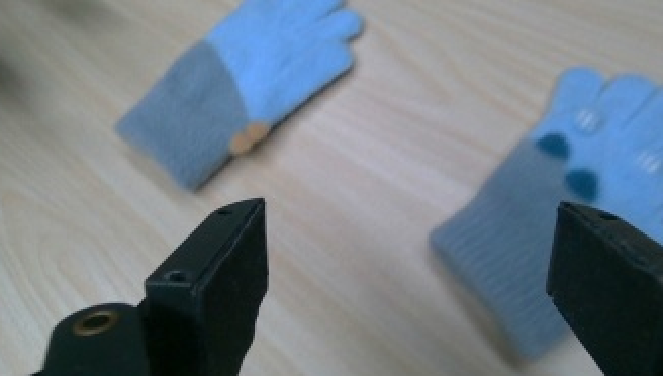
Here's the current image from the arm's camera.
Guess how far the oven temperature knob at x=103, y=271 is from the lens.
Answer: The camera can't see the oven temperature knob from here.
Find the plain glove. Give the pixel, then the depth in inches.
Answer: x=241, y=73, 8.7 inches
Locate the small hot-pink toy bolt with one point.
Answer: I can't find the small hot-pink toy bolt in this picture.
